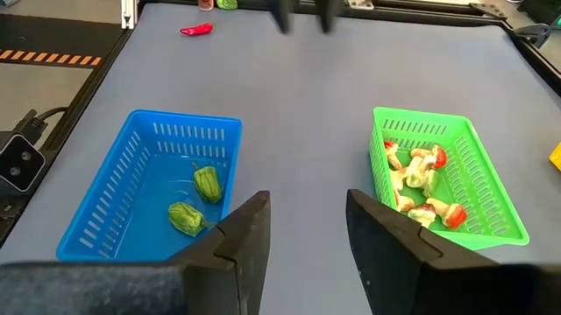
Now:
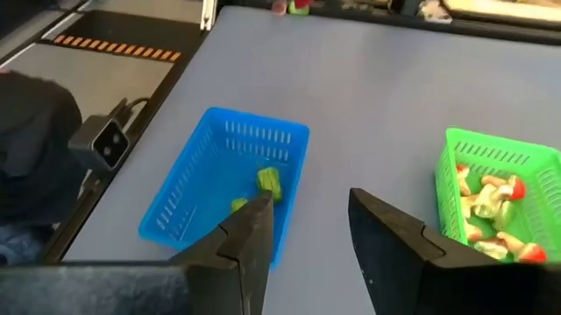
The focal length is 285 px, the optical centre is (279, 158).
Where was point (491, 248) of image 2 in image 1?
[421, 214]
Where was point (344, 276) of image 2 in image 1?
[291, 263]
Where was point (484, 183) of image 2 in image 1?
[412, 155]
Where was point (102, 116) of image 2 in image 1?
[4, 133]
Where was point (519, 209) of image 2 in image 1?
[442, 175]
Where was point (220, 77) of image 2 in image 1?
[147, 78]
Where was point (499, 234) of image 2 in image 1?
[428, 201]
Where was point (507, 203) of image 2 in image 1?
[432, 171]
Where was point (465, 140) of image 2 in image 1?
[392, 117]
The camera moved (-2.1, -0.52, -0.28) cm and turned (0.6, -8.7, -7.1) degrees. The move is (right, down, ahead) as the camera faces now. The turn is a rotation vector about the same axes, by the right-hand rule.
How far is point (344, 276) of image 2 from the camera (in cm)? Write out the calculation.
Same point in image 1: (291, 263)
Lens distortion: small
Corrected for the turn = (291, 263) rotated by (-0.6, 8.7, 7.1) degrees = (321, 271)
Parallax in x = 321 - 344 = -23 px
Pixels from centre = 321 - 279 = 42 px
Depth = (focal length * move right - pixels from centre * move ahead) / parallax = (285 * (-2.1) - 42 * (-0.28)) / (-23) = (-598.5 - (-11.76)) / (-23) = -586.74 / (-23) = 25.5 cm
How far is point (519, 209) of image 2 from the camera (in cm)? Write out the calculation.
Same point in image 1: (442, 175)
Lens distortion: small
Corrected for the turn = (442, 175) rotated by (-0.6, 8.7, 7.1) degrees = (501, 205)
Parallax in x = 501 - 519 = -18 px
Pixels from centre = 501 - 279 = 222 px
Depth = (focal length * move right - pixels from centre * move ahead) / parallax = (285 * (-2.1) - 222 * (-0.28)) / (-18) = (-598.5 - (-62.16)) / (-18) = -536.34 / (-18) = 29.8 cm
